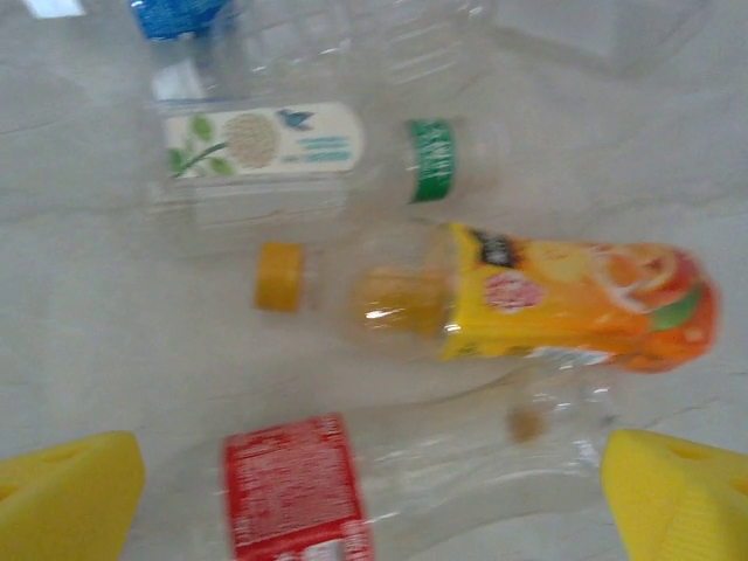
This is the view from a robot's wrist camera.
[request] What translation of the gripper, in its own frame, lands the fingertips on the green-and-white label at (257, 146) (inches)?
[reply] 1.7 in to the left, then 1.6 in up, then 4.7 in forward
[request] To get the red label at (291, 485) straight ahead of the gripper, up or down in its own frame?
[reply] down
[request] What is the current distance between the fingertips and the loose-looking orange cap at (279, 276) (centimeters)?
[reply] 10.8 cm
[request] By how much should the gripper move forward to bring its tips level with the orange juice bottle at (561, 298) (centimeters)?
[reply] 10.1 cm
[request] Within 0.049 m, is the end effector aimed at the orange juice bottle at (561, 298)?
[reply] no
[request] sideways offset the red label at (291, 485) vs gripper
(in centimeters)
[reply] 2.6 cm to the left
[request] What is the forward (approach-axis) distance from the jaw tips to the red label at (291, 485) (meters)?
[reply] 0.041 m
